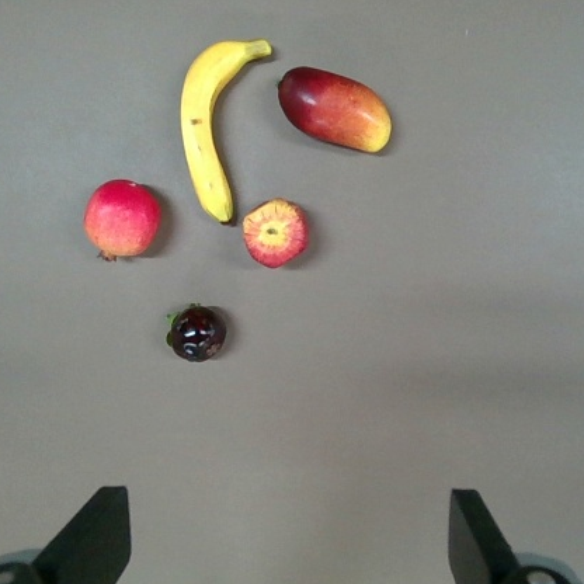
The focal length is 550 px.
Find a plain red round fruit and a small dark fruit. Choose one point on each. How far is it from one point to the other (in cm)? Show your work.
Plain red round fruit: at (124, 214), depth ≈ 54.8 cm
Small dark fruit: at (195, 337), depth ≈ 57.8 cm
Offset in the image plane ≈ 14.2 cm
Depth offset = 57.8 − 54.8 = 3.0 cm
Distance = √(offset in the image plane² + depth offset²) = √(14.2² + 3.0²) = 14.5 cm
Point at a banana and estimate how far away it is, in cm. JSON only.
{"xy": [221, 61], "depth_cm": 55.0}
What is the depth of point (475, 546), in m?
0.124
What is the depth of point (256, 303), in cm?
62.0
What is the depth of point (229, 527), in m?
0.666
